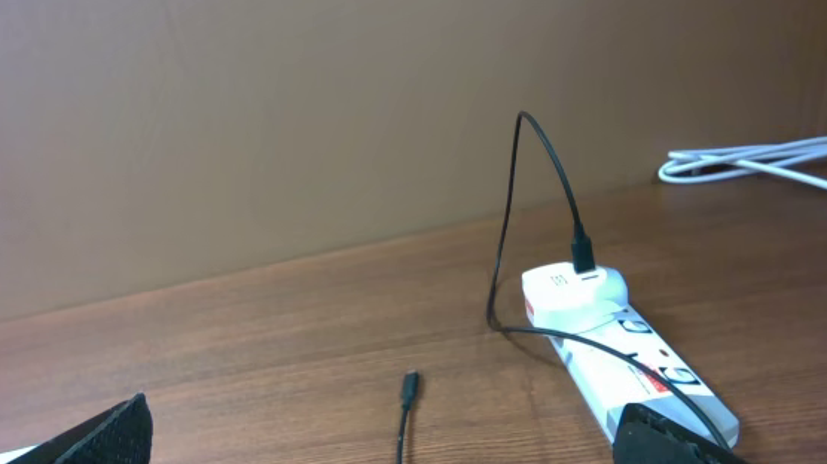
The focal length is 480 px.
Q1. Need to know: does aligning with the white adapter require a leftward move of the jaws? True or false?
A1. false

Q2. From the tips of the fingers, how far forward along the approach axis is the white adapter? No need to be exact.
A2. approximately 22 centimetres

